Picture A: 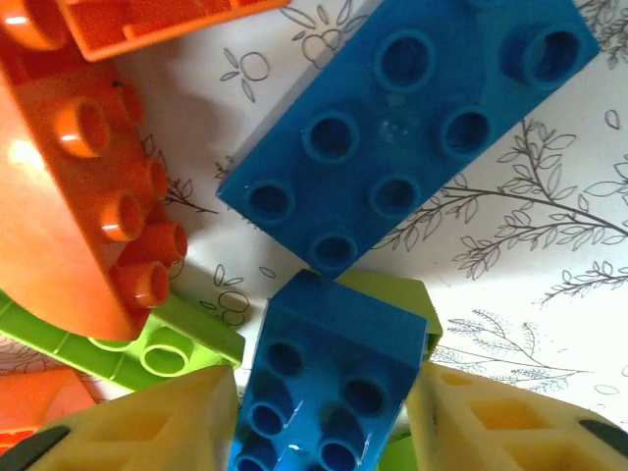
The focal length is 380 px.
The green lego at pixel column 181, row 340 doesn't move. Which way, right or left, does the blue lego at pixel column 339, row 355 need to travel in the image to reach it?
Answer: left
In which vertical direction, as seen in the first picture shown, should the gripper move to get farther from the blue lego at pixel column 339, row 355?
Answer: down
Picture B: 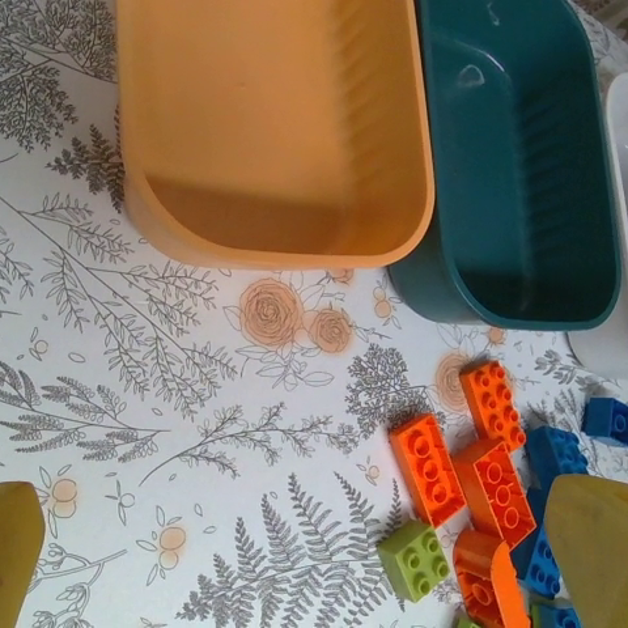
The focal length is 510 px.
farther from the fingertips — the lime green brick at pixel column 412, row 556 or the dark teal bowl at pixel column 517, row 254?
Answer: dark teal bowl
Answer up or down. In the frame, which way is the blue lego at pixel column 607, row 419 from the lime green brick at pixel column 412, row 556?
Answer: up
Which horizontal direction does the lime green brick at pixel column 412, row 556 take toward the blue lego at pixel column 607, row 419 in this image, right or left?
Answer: right
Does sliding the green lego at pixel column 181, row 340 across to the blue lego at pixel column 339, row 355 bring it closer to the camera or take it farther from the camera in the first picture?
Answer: closer
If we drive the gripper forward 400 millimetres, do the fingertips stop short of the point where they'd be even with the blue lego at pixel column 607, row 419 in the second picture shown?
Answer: no
